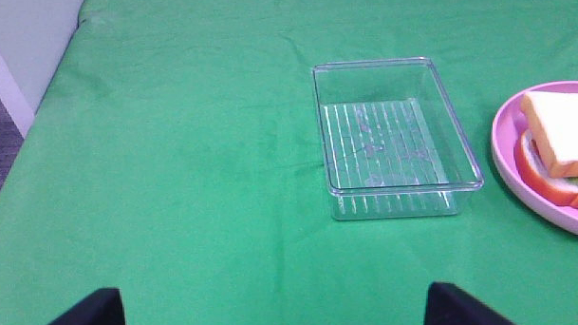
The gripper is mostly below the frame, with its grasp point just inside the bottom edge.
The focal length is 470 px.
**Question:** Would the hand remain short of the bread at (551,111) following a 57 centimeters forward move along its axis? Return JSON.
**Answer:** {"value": false}

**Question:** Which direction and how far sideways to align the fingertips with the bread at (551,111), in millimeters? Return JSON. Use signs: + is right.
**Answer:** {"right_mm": 271}

